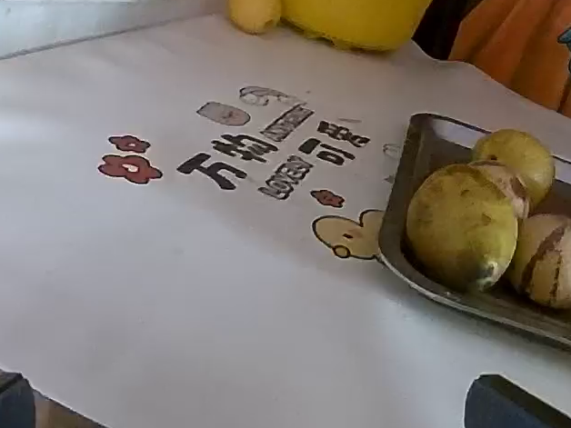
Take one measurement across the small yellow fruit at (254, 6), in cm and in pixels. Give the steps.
True size ≈ 5.7 cm
Opposite edges: (225, 6), (282, 6)
Size in pixels = 282 − 225 = 57 px
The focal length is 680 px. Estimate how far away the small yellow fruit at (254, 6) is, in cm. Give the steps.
Depth = focal length × true size ÷ size in pixels = 680 × 5.7 ÷ 57 = 68.0 cm
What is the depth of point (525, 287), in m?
0.305
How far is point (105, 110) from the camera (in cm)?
38.2
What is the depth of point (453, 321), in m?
0.276
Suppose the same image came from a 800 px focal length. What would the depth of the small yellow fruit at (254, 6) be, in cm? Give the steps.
Depth = focal length × true size ÷ size in pixels = 800 × 5.7 ÷ 57 = 80.0 cm
